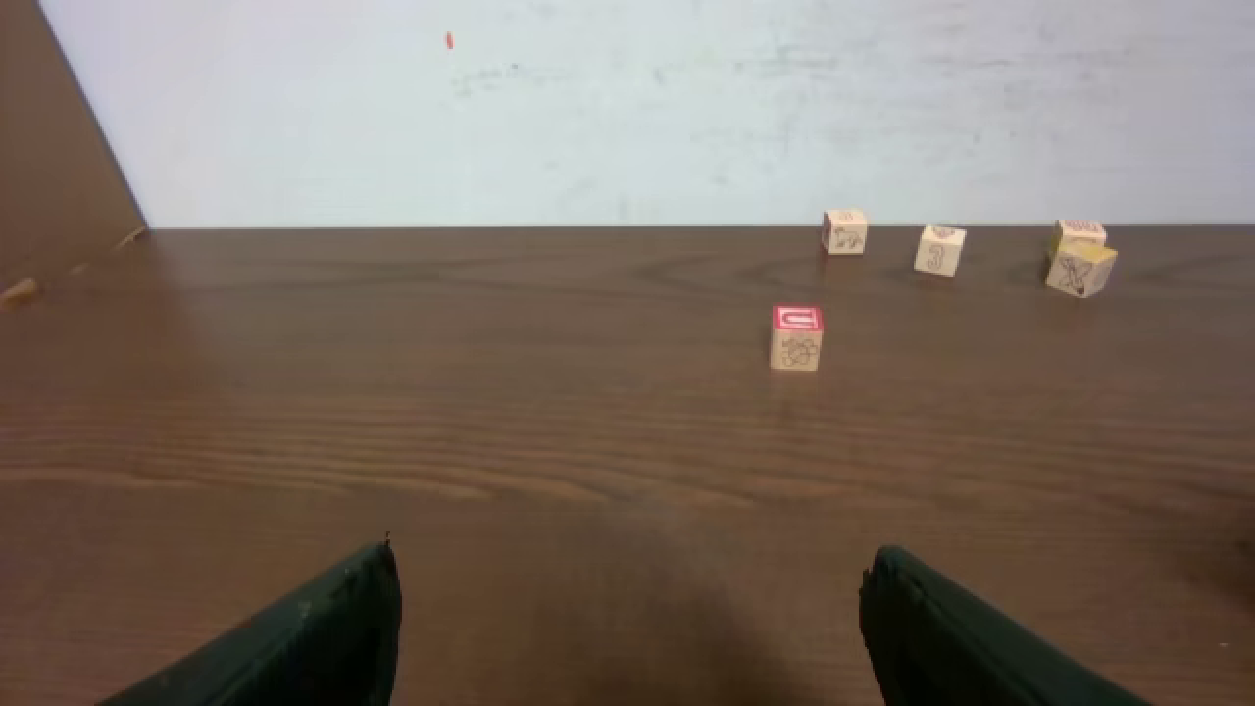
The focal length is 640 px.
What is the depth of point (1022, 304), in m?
0.46
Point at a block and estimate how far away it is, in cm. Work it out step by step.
Position in the image: (795, 316)
Opposite edges: (797, 304), (797, 369)
Apparent size = 369 - 304 = 65 px
True size ≈ 4.1 cm
Depth = focal length * true size / apparent size = 640 * 4.1 / 65 = 40.4 cm
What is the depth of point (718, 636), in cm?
25.8
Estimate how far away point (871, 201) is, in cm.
57.4
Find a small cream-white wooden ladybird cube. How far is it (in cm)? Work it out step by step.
Position in the image: (944, 238)
Opposite edges: (933, 274), (945, 228)
Apparent size = sqrt((945 - 933)^2 + (274 - 228)^2) = 48 px
True size ≈ 3.6 cm
Depth = focal length * true size / apparent size = 640 * 3.6 / 48 = 48.0 cm
